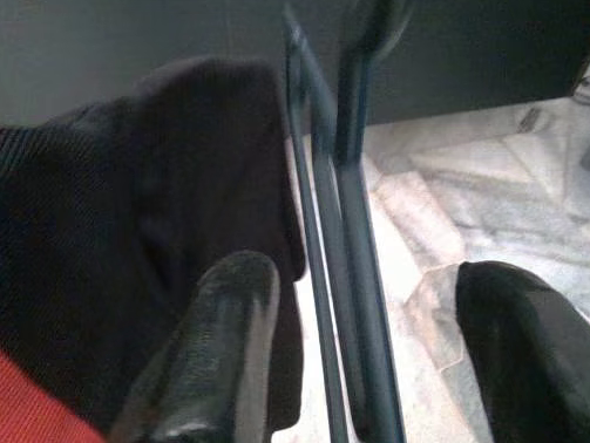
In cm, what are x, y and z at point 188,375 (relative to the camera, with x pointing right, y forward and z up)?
(-1.4, 6.1, -2.0)

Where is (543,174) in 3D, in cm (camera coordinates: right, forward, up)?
(64.9, 120.1, 12.3)

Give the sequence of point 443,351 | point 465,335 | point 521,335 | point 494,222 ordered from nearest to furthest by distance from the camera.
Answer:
point 521,335 < point 465,335 < point 443,351 < point 494,222

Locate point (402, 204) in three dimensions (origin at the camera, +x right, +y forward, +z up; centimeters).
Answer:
(25.5, 110.7, 3.9)

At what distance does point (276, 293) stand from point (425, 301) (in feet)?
2.960

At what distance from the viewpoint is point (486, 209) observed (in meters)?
1.110

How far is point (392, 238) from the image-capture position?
3.414 ft

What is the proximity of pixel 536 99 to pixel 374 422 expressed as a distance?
1.105 m

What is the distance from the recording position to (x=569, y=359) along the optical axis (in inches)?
2.42

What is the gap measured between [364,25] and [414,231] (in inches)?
39.07

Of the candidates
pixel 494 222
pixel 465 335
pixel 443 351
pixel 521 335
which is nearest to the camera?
pixel 521 335

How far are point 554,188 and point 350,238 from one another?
1.248 meters

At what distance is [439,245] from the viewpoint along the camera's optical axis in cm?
103.2

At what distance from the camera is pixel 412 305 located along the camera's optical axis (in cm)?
93.4

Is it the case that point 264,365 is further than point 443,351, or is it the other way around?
point 443,351

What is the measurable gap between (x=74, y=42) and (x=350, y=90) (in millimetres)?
699

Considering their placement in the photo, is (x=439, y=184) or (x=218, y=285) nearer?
(x=218, y=285)

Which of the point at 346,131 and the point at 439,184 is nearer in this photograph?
the point at 346,131

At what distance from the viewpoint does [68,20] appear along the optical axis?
0.665m

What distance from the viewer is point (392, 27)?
10.2cm

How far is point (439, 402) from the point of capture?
2.672 ft

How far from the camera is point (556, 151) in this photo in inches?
49.79

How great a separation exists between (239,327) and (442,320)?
35.97 inches
